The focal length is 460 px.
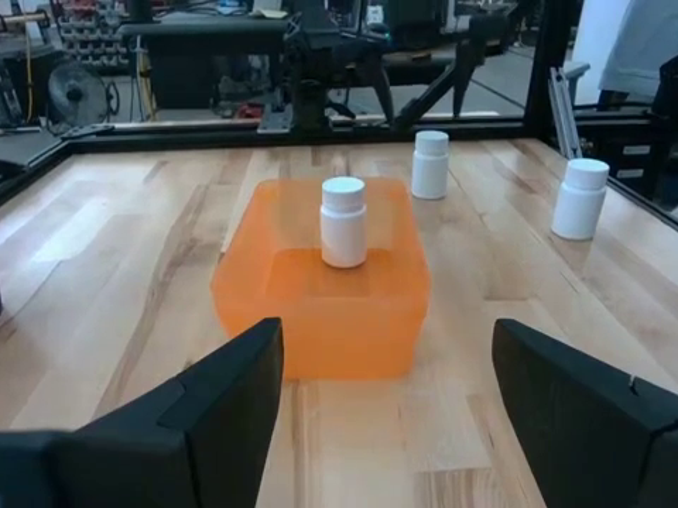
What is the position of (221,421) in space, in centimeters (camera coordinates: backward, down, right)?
(-6.7, 2.5, -1.7)

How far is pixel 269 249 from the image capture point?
16.40 inches

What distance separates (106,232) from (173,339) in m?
0.213

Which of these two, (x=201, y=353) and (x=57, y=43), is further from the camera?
(x=57, y=43)

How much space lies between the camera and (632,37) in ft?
3.451

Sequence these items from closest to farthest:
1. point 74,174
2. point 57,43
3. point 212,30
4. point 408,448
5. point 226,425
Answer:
point 226,425
point 408,448
point 74,174
point 212,30
point 57,43

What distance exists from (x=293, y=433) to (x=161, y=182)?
17.34 inches

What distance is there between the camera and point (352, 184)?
0.382 meters

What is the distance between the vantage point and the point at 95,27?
3168 mm

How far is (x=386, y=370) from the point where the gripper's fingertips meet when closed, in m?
0.189

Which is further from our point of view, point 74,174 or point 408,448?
point 74,174

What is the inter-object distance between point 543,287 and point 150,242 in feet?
1.226

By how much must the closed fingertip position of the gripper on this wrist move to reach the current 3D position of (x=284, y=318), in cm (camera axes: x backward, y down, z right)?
(-15.6, 1.7, -4.4)

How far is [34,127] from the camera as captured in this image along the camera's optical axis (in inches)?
129.20

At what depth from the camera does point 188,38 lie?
0.854 m

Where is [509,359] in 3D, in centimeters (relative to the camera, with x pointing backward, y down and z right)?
(-9.5, 2.2, 3.6)

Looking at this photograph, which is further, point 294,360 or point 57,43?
point 57,43

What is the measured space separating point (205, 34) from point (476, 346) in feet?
2.578

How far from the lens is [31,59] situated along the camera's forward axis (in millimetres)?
3066

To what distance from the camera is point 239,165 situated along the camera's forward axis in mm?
645

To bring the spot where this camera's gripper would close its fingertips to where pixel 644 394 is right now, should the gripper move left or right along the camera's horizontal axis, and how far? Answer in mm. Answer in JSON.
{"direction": "right", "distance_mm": 34}

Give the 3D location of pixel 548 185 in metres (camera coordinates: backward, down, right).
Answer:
(-0.575, -0.087, 0.267)

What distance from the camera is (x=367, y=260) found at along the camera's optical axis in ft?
1.359

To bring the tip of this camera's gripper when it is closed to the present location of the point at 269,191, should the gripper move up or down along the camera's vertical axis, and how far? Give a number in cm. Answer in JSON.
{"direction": "up", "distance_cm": 7.6}

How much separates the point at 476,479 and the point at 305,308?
0.416 ft

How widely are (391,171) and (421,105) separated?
162 mm

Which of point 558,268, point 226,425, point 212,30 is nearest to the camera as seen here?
point 226,425
